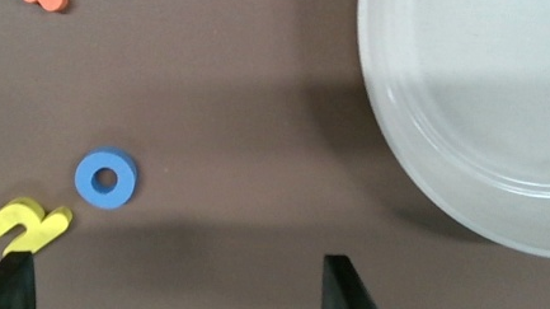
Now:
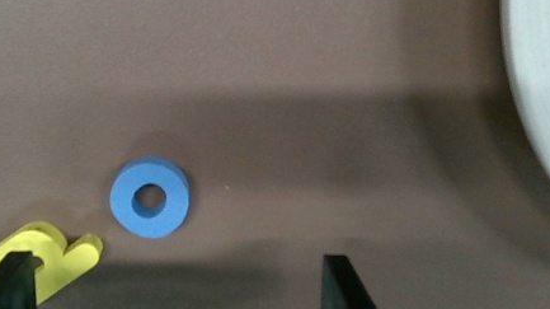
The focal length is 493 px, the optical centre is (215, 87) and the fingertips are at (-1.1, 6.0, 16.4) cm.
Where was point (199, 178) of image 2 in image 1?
[143, 162]
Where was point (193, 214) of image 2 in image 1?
[139, 190]
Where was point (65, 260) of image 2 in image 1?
[42, 226]
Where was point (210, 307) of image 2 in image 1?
[156, 263]
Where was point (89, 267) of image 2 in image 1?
[61, 231]
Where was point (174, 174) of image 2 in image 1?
[123, 160]
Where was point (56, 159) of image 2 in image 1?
[34, 149]
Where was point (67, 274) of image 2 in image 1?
[45, 236]
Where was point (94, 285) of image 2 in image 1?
[66, 245]
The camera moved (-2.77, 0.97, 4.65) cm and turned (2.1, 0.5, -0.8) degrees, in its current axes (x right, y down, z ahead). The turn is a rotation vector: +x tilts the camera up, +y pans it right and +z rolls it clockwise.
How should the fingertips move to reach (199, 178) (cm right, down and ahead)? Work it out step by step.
Same point in image 1: (143, 162)
Lens distortion: small
Corrected for the turn = (143, 162) rotated by (-2.1, -0.5, 0.8) degrees = (137, 180)
Disparity in x = 137 - 199 = -62 px
Pixels from centre = 137 - 215 = -78 px
Depth = (focal length * move right - pixels from centre * move ahead) / disparity = (493 * (-2.77) - (-78) * 4.65) / (-62) = (-1365.61 - (-362.7)) / (-62) = -1002.91 / (-62) = 16.2 cm
Right of the camera = (x - centre x) * depth / focal length = (199 - 215) * 16.2 / 493 = -0.5 cm
Down from the camera = (y - centre y) * depth / focal length = (178 - 87) * 16.2 / 493 = 3.0 cm
Offset = (right, down, depth) - fingertips = (-0.5, 3.0, 16.2) - (-1.1, 6.0, 16.4) = (0.6, -3.0, -0.2) cm
Between the fingers? no
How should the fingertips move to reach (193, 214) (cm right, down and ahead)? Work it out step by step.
Same point in image 1: (139, 190)
Lens distortion: small
Corrected for the turn = (139, 190) rotated by (-2.1, -0.5, 0.8) degrees = (132, 208)
Disparity in x = 132 - 193 = -61 px
Pixels from centre = 132 - 215 = -83 px
Depth = (focal length * move right - pixels from centre * move ahead) / disparity = (493 * (-2.77) - (-83) * 4.65) / (-61) = (-1365.61 - (-385.95)) / (-61) = -979.66 / (-61) = 16.1 cm
Right of the camera = (x - centre x) * depth / focal length = (193 - 215) * 16.1 / 493 = -0.7 cm
Down from the camera = (y - centre y) * depth / focal length = (214 - 87) * 16.1 / 493 = 4.1 cm
Offset = (right, down, depth) - fingertips = (-0.7, 4.1, 16.1) - (-1.1, 6.0, 16.4) = (0.4, -1.9, -0.3) cm
Between the fingers? no
